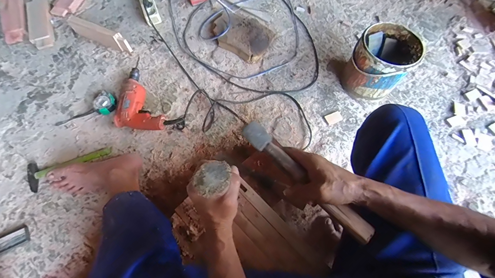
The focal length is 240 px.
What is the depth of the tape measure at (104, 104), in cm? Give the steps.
Edges: (96, 111), (112, 94)
Actual size ≈ 7.9 cm
Size in pixels = √((112 − 96)² + (111 − 94)²) = 23 px
Distance from the camera = focal length × actual size ÷ size in pixels = 240 × 7.9 ÷ 23 = 82.4 cm
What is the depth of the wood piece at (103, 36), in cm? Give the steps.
Edges: (67, 22), (130, 47)
Actual size ≈ 25.3 cm
Size in pixels = √((130 − 67)² + (47 − 22)²) = 68 px
Distance from the camera = focal length × actual size ÷ size in pixels = 240 × 25.3 ÷ 68 = 89.3 cm
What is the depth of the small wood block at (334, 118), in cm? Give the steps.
Edges: (326, 121), (341, 114)
Actual size ≈ 5.6 cm
Size in pixels = √((341 − 326)² + (121 − 114)²) = 17 px
Distance from the camera = focal length × actual size ÷ size in pixels = 240 × 5.6 ÷ 17 = 79.1 cm
